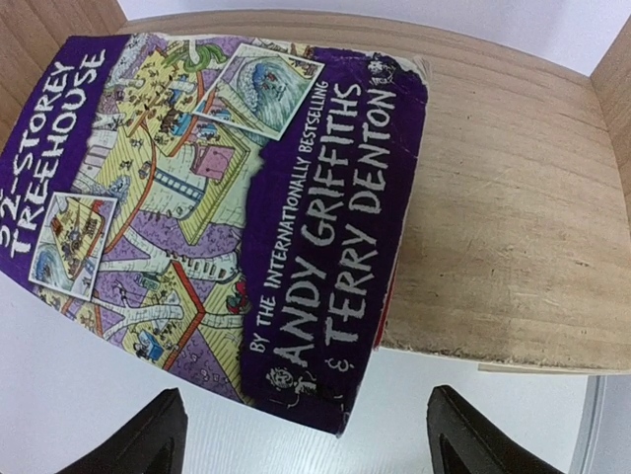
The z-distance from the camera to the spot at pixel 70,280 is 103 millimeters.
For the spot at pixel 72,135 versus the spot at pixel 377,446, closer to the camera is the spot at pixel 72,135.
In the depth comparison of the spot at pixel 222,239 and the spot at pixel 264,422, the closer one is the spot at pixel 222,239.
The spot at pixel 112,326 appears at a camera distance of 98 millimeters.
The distance from the camera to the spot at pixel 220,314 comes out to 96 millimeters.
